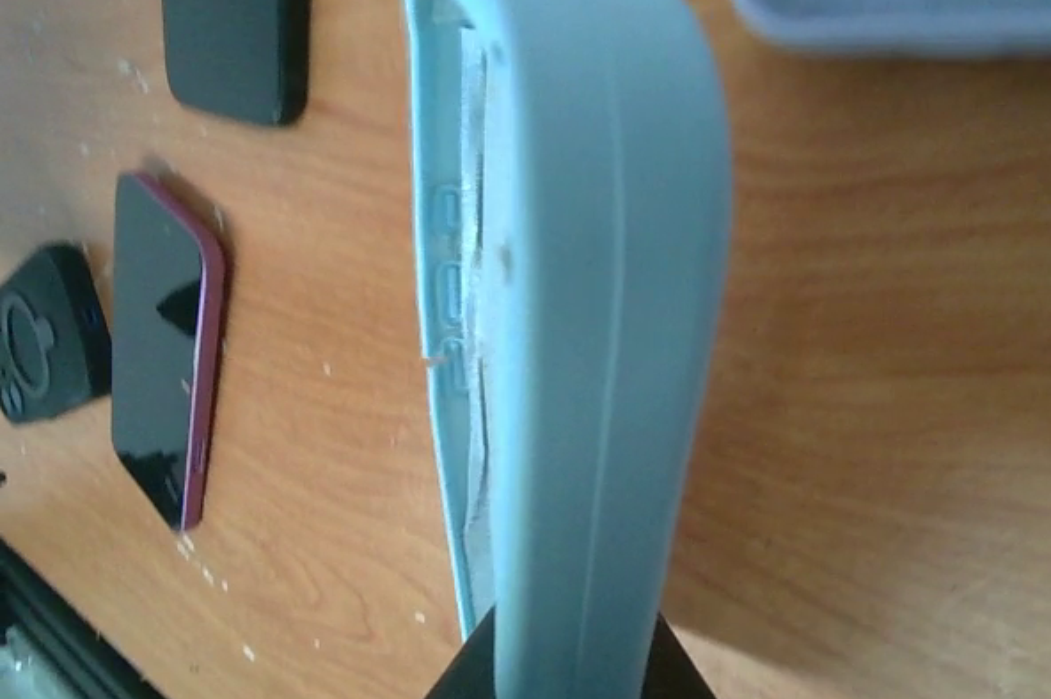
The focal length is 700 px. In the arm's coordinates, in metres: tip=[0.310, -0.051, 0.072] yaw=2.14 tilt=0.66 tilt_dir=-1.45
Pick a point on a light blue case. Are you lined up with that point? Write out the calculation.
Light blue case: at (570, 105)
Going straight down, the gripper lands at: (753, 486)
Offset right in the image ≈ 0.023 m, ignoring height (the point only appears left of the landing spot because of the viewpoint)
Offset up in the image ≈ 0.060 m
Image right, in the arm's axes = (cos(yaw), sin(yaw)) = (cos(2.14), sin(2.14)) = (-0.539, 0.842)
Image up, in the arm's axes = (-sin(yaw), cos(yaw)) = (-0.842, -0.539)
Move = offset right × image right + offset up × image up = 0.023 × (-0.539, 0.842) + 0.060 × (-0.842, -0.539) = (-0.063, -0.013) m
Target = tip + move = (0.310, -0.051) + (-0.063, -0.013) = (0.247, -0.064) m
Length of the move = √((-0.063)² + (-0.013)²) = 0.064 m
Lined up (within 0.02 m)? 0.064 ≥ 0.02, so no
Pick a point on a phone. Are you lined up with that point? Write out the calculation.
Phone: at (167, 256)
Going straight down, the gripper lands at: (753, 486)
Offset right in the image ≈ -0.223 m
Offset up in the image ≈ 0.048 m
Image right, in the arm's axes = (cos(yaw), sin(yaw)) = (cos(2.14), sin(2.14)) = (-0.539, 0.842)
Image up, in the arm's axes = (-sin(yaw), cos(yaw)) = (-0.842, -0.539)
Move = offset right × image right + offset up × image up = -0.223 × (-0.539, 0.842) + 0.048 × (-0.842, -0.539) = (0.080, -0.214) m
Target = tip + move = (0.310, -0.051) + (0.080, -0.214) = (0.390, -0.265) m
Length of the move = √(0.080² + (-0.214)²) = 0.228 m
Lined up (within 0.02 m)? 0.228 ≥ 0.02, so no
